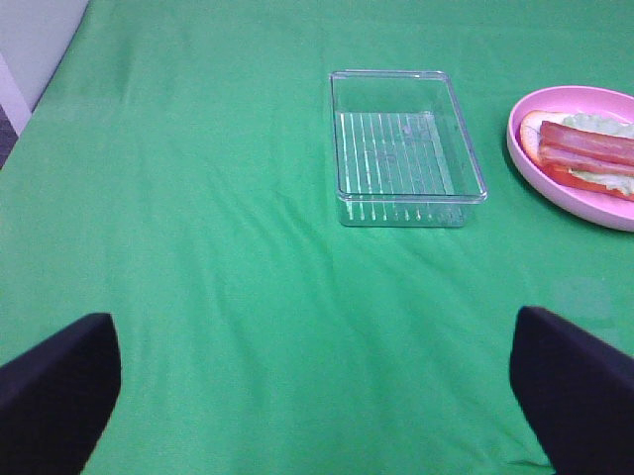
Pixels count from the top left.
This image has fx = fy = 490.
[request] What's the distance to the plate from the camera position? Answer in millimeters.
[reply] 482 millimeters.
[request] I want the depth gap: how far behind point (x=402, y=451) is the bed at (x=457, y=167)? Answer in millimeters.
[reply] There isn't a bed in this view.
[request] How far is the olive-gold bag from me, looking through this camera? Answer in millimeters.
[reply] I don't see an olive-gold bag.
